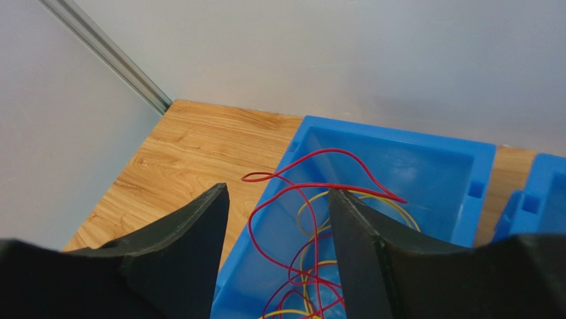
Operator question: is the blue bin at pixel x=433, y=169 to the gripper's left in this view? no
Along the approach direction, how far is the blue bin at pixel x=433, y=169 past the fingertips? About 5.5 centimetres, forward only.
